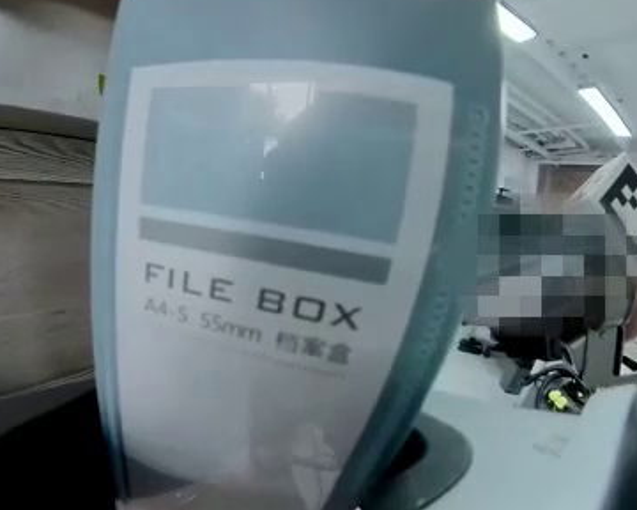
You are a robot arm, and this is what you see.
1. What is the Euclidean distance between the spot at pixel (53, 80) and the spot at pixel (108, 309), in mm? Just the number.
333
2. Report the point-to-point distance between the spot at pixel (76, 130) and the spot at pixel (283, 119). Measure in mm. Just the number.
262
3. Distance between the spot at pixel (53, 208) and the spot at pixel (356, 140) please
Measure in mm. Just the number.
341
